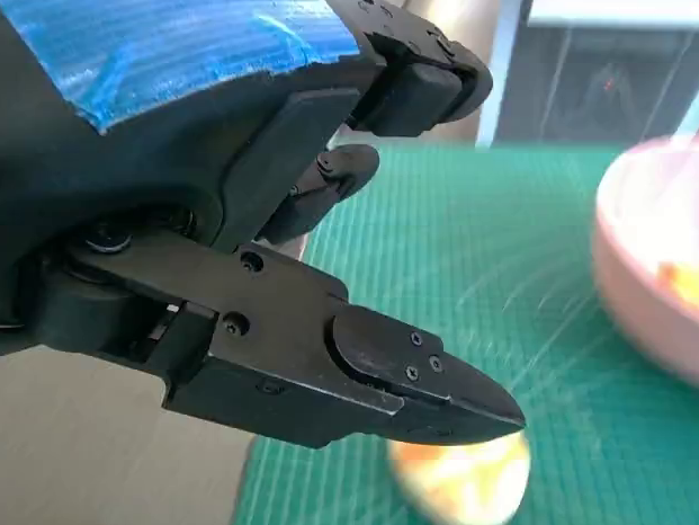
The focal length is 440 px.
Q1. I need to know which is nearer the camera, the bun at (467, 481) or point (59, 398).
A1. the bun at (467, 481)

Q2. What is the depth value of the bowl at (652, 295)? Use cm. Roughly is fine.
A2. 22 cm

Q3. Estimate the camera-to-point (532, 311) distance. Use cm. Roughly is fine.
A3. 34 cm

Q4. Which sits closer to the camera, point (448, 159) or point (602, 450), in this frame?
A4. point (602, 450)

